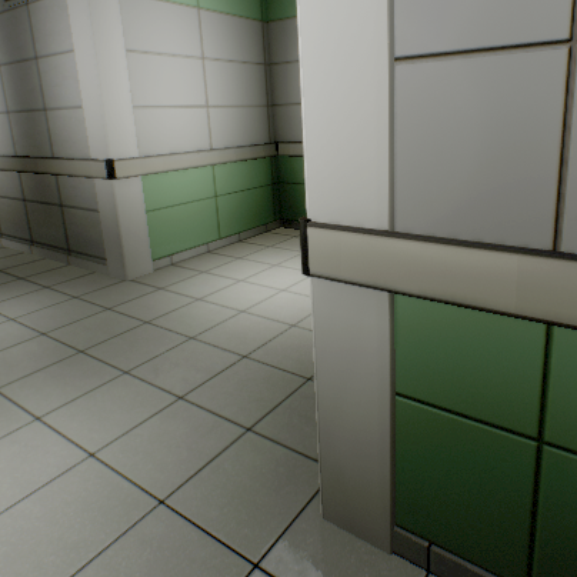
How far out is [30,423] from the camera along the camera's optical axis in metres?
2.58

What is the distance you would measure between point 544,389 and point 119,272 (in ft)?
13.5

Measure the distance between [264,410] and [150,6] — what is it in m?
3.83

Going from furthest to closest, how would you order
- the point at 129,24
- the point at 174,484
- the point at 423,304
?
the point at 129,24 → the point at 174,484 → the point at 423,304

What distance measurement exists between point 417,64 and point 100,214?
400 cm

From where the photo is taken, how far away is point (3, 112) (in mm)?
5120

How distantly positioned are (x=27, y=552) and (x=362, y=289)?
1534 mm

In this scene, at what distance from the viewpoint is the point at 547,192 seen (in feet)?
3.30

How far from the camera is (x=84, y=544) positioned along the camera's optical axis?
1.87 meters

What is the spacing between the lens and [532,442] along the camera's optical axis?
4.11ft

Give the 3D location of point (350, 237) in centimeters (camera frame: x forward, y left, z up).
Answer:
(133, -19, 16)

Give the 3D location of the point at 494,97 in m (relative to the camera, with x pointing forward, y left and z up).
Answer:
(1.00, -0.50, 0.46)

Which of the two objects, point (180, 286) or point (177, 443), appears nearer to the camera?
point (177, 443)

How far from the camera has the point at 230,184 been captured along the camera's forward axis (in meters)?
5.35

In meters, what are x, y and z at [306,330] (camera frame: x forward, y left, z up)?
(3.30, -0.14, -0.27)

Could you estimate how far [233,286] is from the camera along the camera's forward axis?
4210 millimetres

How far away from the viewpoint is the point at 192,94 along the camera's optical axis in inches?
183

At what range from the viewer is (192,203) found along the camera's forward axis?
4968 millimetres

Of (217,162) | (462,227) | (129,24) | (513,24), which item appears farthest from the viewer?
(217,162)

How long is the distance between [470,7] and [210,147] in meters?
4.33

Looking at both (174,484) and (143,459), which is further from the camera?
(143,459)

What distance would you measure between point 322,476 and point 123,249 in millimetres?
3300

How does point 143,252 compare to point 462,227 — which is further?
point 143,252
